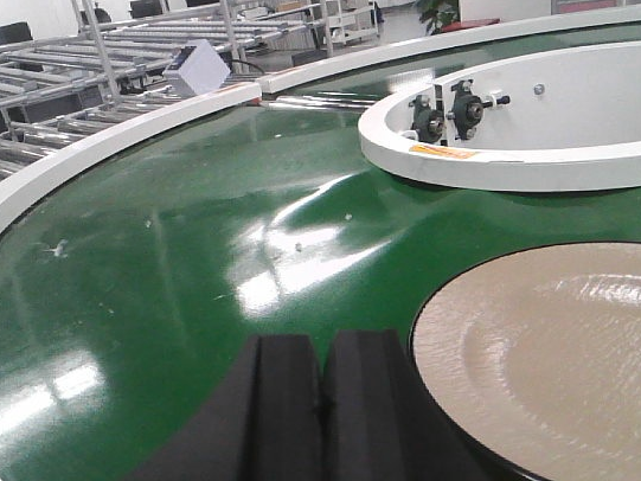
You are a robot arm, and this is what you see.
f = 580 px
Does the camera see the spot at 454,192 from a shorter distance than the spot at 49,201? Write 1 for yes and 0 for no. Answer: 1
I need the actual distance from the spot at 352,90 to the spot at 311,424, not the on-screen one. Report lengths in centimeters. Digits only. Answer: 123.5
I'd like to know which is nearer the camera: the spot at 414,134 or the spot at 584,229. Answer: spot at 584,229
